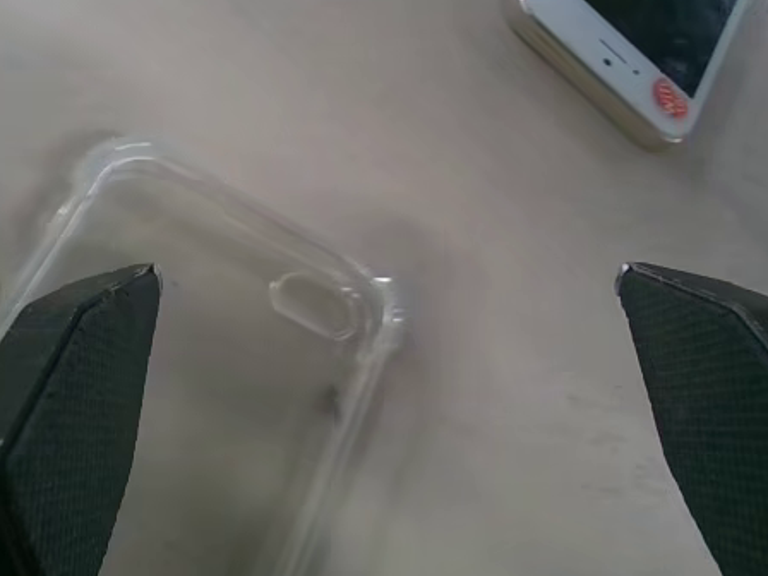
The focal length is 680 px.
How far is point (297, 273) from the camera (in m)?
0.13
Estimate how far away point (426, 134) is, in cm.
14.7
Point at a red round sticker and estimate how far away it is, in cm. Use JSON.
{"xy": [674, 107], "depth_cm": 17.5}
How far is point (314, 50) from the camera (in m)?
0.14
